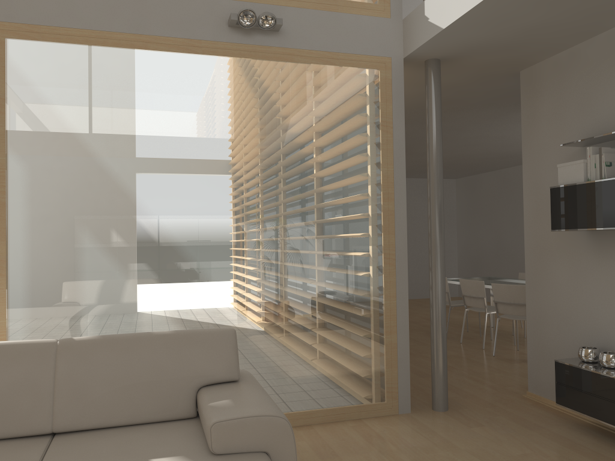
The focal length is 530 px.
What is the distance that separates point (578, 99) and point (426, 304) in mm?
7383

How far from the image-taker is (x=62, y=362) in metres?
2.57

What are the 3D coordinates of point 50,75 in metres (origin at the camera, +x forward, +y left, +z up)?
(3.37, 1.63, 0.98)

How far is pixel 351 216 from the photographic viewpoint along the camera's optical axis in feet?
12.9

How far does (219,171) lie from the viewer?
12.0ft

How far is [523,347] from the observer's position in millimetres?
6360

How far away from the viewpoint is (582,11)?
329cm

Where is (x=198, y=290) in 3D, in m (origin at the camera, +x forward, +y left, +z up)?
(3.60, 0.74, -0.41)

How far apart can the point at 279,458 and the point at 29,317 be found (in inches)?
76.9

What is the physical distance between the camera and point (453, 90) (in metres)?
4.98

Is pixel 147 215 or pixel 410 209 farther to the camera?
pixel 410 209

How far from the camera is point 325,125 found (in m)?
3.89

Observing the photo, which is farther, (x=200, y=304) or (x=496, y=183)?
(x=496, y=183)

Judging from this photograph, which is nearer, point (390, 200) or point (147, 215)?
point (147, 215)

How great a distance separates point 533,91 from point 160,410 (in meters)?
3.65

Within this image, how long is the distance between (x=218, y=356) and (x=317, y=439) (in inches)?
45.7

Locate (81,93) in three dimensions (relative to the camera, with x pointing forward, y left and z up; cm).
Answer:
(342, 145, 88)

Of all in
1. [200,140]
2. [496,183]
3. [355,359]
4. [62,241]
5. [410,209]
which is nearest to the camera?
[62,241]

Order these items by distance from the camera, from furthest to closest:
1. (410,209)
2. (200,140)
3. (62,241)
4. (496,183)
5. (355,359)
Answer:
(410,209) > (496,183) > (355,359) > (200,140) > (62,241)

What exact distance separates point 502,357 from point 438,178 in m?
2.78

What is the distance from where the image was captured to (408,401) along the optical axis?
402 cm

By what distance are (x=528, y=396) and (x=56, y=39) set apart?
4377 millimetres

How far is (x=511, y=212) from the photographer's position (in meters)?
10.4
